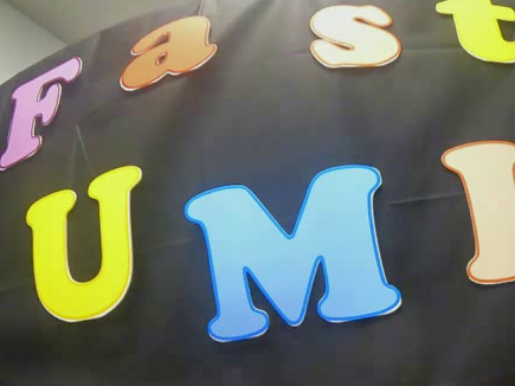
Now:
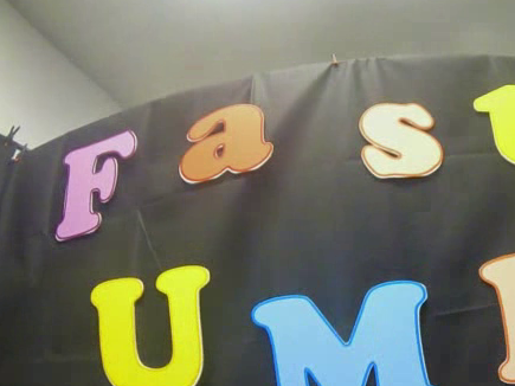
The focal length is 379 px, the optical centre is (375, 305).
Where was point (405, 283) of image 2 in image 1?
[356, 168]
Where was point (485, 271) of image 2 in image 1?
[448, 158]
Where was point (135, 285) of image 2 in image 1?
[68, 197]
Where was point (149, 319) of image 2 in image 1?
[80, 228]
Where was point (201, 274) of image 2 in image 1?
[133, 173]
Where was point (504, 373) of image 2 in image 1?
[474, 271]
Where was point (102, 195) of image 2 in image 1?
[44, 119]
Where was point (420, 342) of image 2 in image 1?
[375, 233]
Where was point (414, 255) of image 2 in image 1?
[368, 142]
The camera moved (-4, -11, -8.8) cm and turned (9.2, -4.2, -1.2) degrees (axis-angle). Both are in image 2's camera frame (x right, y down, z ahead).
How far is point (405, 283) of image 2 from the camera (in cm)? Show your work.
Match in image 1: (356, 168)
Lens distortion: too large to triangulate
Depth ≈ 71.1 cm
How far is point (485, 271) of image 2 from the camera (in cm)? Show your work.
Match in image 1: (448, 158)
Lens distortion: too large to triangulate
Depth ≈ 71.5 cm
